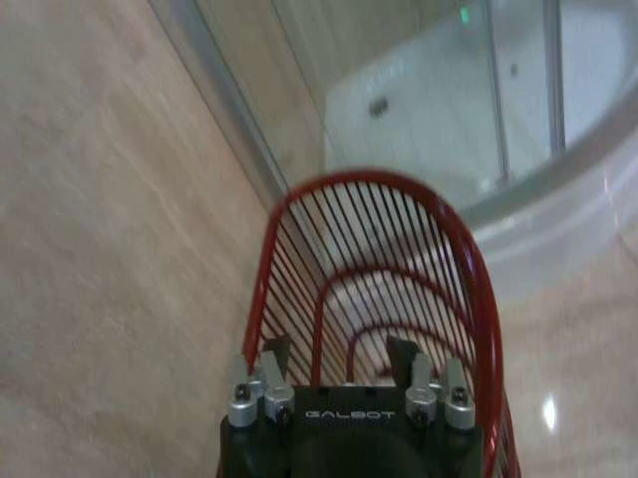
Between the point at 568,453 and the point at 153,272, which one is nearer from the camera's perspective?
the point at 153,272

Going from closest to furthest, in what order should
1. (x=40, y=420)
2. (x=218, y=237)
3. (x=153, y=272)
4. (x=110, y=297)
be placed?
(x=40, y=420)
(x=110, y=297)
(x=153, y=272)
(x=218, y=237)

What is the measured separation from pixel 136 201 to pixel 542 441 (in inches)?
24.51

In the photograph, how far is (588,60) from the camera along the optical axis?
70.0 cm

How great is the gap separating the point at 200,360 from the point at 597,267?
0.71m

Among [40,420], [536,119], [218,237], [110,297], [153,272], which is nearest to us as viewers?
[40,420]

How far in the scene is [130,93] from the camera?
33.4 cm

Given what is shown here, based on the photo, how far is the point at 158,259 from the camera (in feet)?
1.04

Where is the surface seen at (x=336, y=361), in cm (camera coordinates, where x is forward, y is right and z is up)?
(56.0, 2.3, -15.4)

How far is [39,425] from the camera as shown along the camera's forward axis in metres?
0.20

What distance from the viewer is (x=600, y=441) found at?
480mm

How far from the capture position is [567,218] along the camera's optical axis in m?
0.57

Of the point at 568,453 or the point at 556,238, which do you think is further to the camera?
the point at 556,238

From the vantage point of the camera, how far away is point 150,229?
1.040 feet

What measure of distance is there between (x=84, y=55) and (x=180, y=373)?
23.6 centimetres

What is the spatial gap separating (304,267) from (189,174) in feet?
0.64

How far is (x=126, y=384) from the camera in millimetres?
258

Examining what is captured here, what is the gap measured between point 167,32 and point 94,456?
37.2 centimetres

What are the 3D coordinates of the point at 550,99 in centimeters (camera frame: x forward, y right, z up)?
(50.4, 35.5, 16.8)

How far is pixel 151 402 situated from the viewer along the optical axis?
0.27 m

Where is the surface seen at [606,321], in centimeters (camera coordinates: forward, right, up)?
(56.8, 49.7, -10.3)

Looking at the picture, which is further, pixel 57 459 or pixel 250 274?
pixel 250 274

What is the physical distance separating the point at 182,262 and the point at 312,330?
0.774 feet
